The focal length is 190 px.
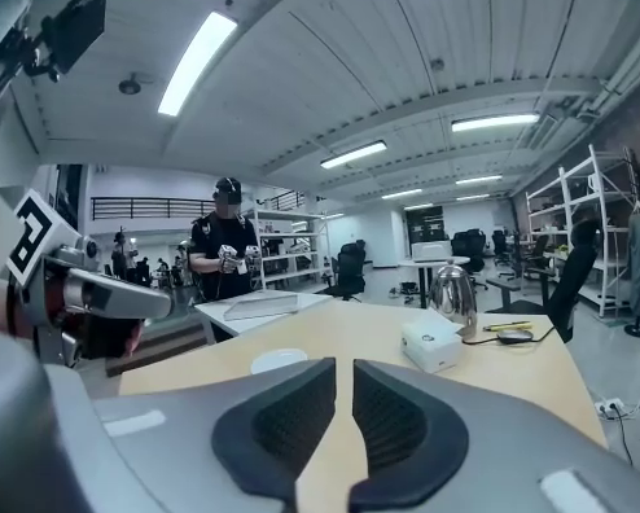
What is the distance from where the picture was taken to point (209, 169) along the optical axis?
307.5 cm

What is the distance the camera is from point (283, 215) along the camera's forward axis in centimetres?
388.4

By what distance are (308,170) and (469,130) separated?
10.776 ft

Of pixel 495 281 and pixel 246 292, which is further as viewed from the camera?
pixel 246 292

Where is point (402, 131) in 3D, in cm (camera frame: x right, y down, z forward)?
(127.9, -206.0, 271.4)

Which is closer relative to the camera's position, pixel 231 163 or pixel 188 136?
pixel 188 136

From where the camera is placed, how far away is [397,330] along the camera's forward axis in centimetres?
59.0

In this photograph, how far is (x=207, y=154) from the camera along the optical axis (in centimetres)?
297.3

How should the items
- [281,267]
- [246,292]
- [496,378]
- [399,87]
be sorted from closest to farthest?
[496,378], [246,292], [399,87], [281,267]

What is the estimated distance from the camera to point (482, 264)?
2793 millimetres

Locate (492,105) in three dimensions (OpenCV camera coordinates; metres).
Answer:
(2.283, -2.148, 1.686)

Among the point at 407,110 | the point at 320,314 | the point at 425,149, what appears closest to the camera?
the point at 320,314

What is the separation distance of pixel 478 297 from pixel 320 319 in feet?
10.197

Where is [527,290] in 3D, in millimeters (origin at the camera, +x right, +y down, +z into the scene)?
(3455, 556, 2187)

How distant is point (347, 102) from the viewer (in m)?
2.115

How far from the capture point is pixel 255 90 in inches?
70.35

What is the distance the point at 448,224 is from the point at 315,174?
3849mm

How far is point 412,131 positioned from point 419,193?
2635 mm

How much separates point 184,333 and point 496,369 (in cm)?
321.2

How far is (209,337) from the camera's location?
1326 millimetres

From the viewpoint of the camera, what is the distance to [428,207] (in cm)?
493.6

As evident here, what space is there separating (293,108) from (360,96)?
0.846 m

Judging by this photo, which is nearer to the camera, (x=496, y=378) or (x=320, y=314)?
(x=496, y=378)
